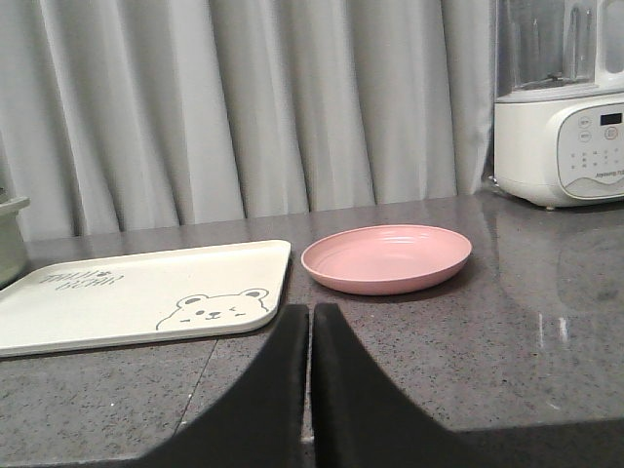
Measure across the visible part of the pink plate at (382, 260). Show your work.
Physical size ≈ 19.0 cm
Opposite edges: (301, 260), (466, 260)
Size in pixels = 466 − 301 = 165 px
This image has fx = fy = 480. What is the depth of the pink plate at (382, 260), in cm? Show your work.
Distance from the camera = focal length × physical size / size in pixels = 480 × 19.0 / 165 = 55.3 cm
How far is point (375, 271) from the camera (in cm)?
57.3
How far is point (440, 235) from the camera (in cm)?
61.4
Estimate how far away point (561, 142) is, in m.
0.684
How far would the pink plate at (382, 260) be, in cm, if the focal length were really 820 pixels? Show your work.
Distance from the camera = focal length × physical size / size in pixels = 820 × 19.0 / 165 = 94.4 cm
